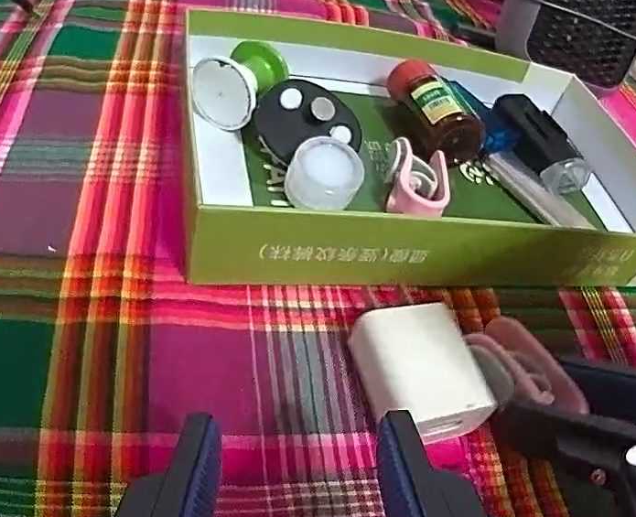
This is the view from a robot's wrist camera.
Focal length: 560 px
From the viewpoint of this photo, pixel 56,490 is 13 cm away.
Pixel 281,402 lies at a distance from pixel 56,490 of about 7 cm.
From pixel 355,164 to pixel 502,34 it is 23 cm.
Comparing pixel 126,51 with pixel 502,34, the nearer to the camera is pixel 126,51.
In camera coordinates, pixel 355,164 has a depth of 21 cm.
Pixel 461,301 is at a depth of 21 cm.
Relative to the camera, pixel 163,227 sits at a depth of 20 cm.
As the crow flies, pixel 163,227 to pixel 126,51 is 13 cm.
